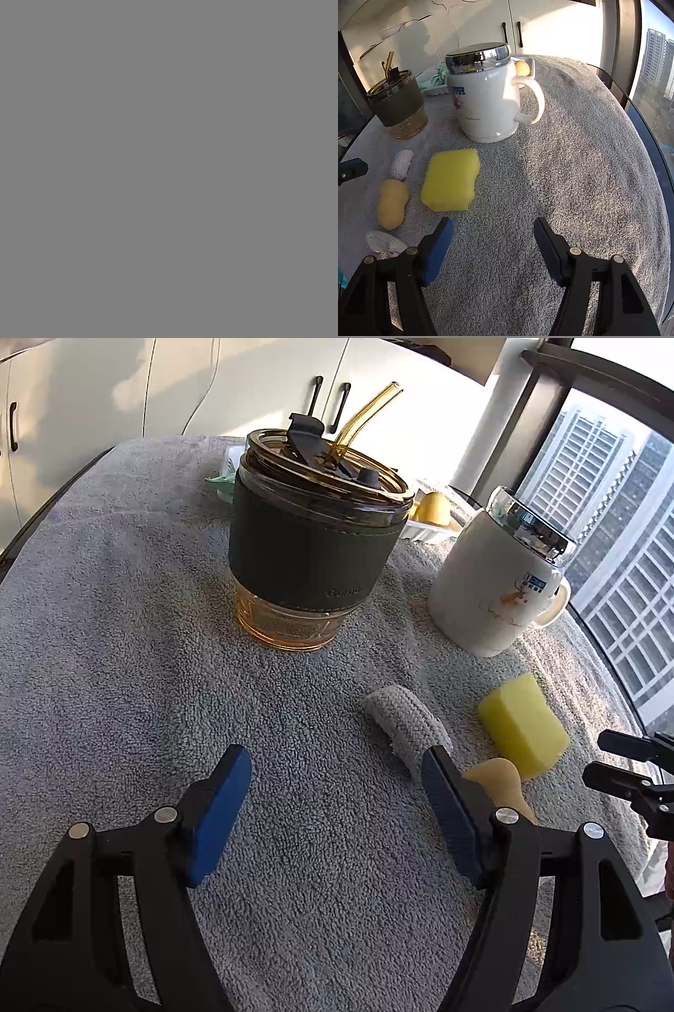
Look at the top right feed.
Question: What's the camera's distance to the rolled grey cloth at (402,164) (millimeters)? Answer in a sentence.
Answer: From the lens, the rolled grey cloth at (402,164) is about 179 mm away.

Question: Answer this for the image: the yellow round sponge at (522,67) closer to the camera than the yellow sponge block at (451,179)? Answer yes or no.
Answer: no

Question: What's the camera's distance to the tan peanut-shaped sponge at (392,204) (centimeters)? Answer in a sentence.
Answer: From where the picture was taken, the tan peanut-shaped sponge at (392,204) is about 13.5 cm away.

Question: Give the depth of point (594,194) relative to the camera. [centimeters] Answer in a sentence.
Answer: The estimated depth of point (594,194) from the camera is 15.2 cm.

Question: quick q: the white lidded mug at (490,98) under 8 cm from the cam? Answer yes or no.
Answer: no

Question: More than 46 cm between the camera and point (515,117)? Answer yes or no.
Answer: no

